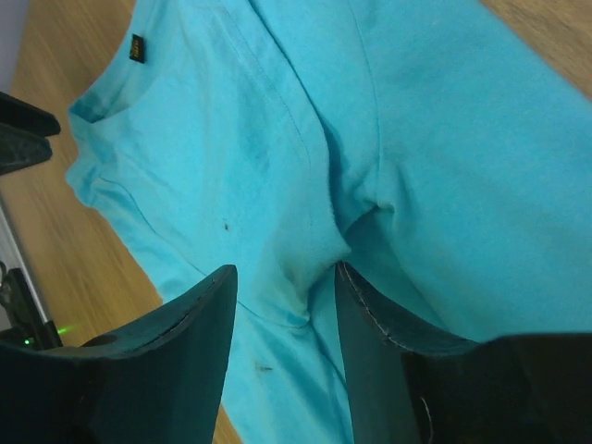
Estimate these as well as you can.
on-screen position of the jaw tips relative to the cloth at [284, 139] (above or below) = below
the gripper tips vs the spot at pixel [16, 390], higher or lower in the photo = higher
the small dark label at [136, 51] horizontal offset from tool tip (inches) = left by 4
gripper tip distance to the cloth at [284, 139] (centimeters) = 6
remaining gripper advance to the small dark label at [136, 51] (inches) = 6
